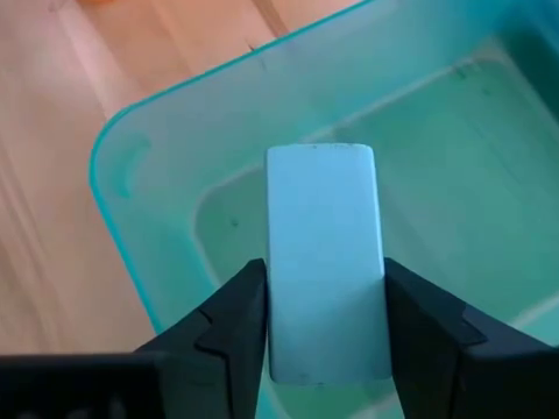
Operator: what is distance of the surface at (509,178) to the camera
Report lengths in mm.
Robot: That's 168 mm.
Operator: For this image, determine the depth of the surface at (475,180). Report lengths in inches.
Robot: It's 6.6 in away.
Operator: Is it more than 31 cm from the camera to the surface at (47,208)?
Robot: No
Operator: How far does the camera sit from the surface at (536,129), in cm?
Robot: Looks like 17.3 cm.
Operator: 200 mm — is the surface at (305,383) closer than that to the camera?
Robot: Yes
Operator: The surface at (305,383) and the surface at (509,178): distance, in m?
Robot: Looks like 0.140 m.
